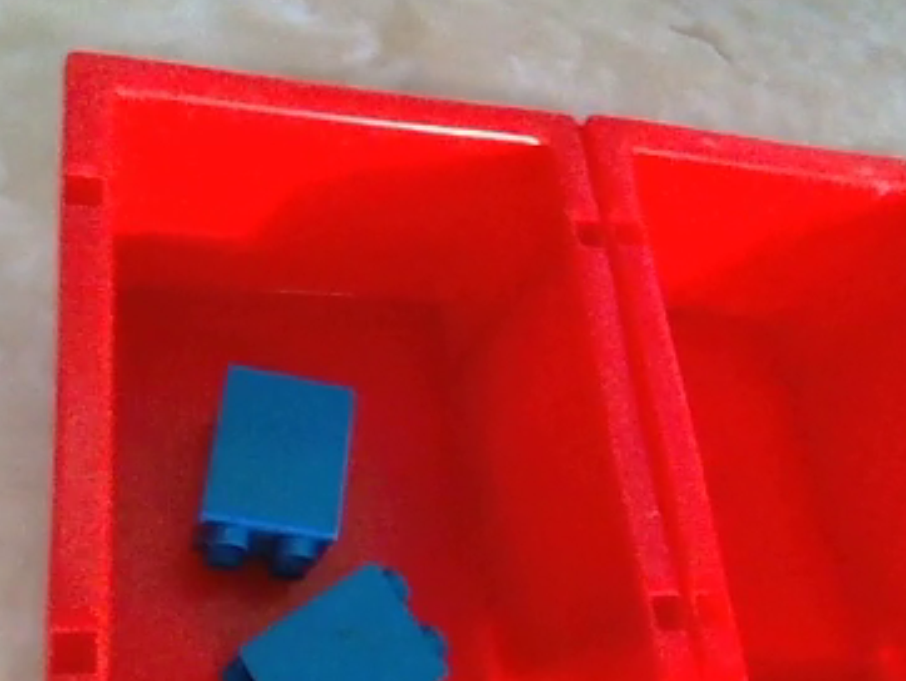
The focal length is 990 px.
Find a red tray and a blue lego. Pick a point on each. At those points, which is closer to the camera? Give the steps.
Red tray: at (396, 249), depth: about 27.1 cm
Blue lego: at (336, 669), depth: about 21.8 cm
Depths: 21.8 < 27.1
Closer to the camera: blue lego
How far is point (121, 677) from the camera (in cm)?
23.3
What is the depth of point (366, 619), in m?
0.22
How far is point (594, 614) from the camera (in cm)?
21.5
